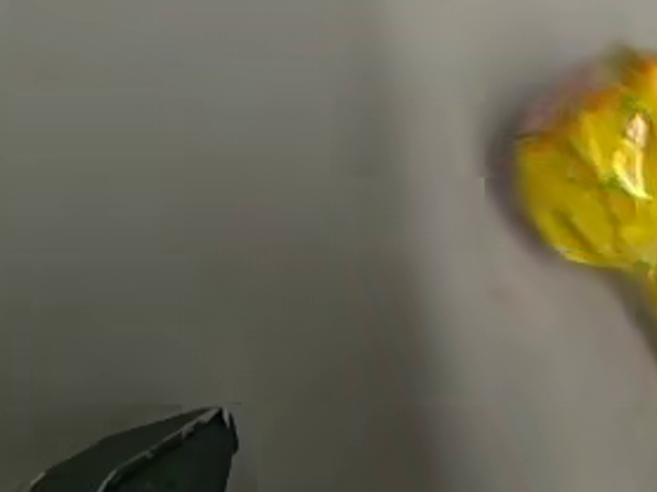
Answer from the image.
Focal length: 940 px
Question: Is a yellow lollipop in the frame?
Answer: Yep

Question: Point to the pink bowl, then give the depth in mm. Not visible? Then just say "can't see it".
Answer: can't see it

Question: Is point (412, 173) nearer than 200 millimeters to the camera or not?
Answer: Yep

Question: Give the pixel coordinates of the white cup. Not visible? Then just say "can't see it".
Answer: can't see it

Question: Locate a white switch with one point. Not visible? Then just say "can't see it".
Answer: can't see it

